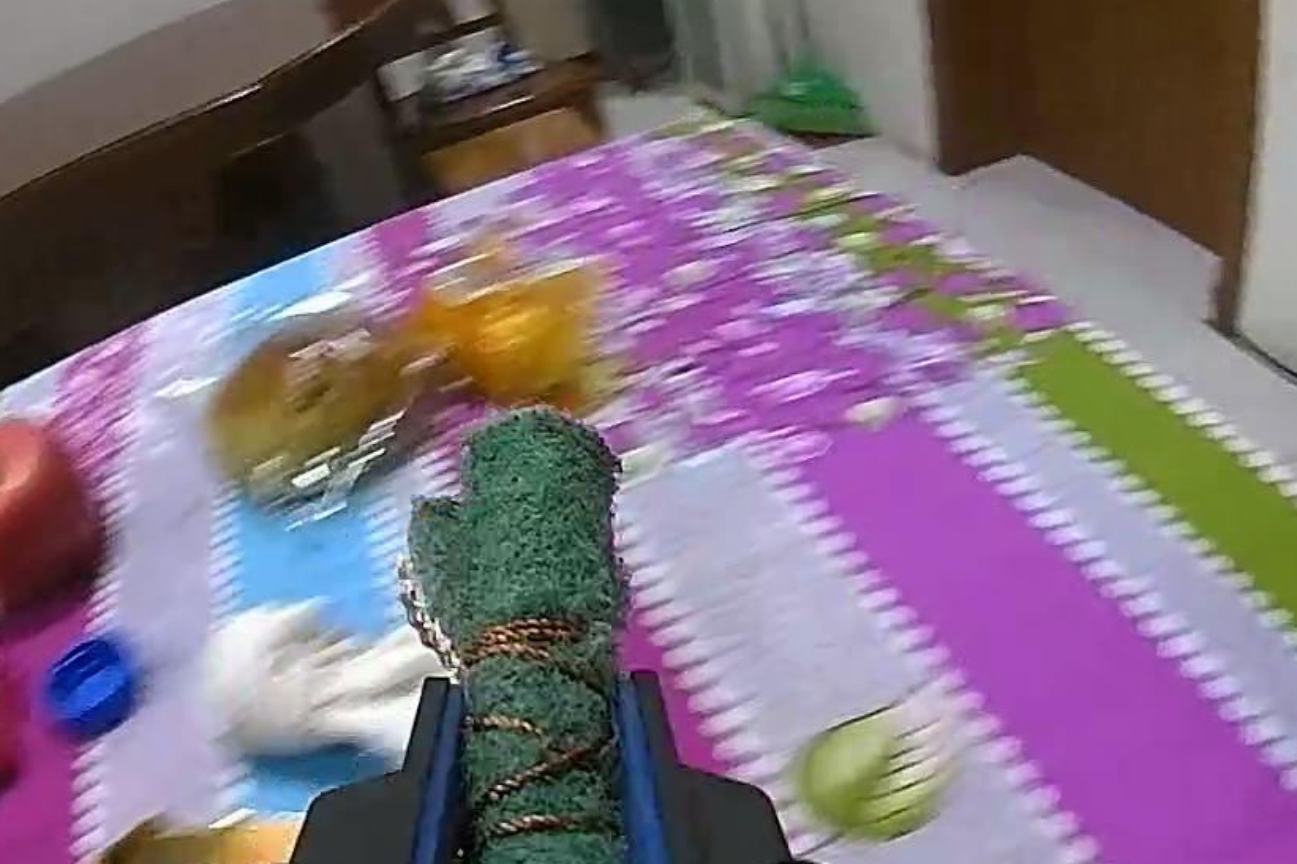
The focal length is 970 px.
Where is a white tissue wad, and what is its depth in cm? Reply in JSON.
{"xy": [300, 683], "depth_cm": 26.0}
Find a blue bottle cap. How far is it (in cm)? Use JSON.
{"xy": [90, 686], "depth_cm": 32.2}
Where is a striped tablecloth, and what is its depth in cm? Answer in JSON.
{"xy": [932, 540], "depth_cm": 28.2}
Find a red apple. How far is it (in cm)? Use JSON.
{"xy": [11, 509], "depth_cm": 35.1}
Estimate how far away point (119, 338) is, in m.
0.581
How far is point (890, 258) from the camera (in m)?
0.416
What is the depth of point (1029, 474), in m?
0.292
